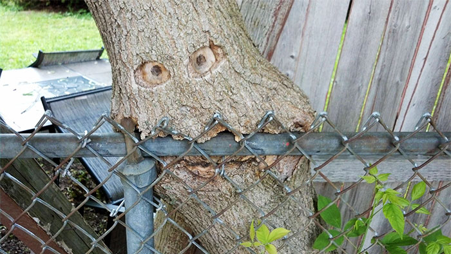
The length of the eye-like knot @ (151, 74) is about 6 cm.
Between the green leaf @ (398, 240) and the eye-like knot @ (151, 74), the one lying at greater depth is the green leaf.
The depth of the black patio chair @ (98, 169) is 175 cm.
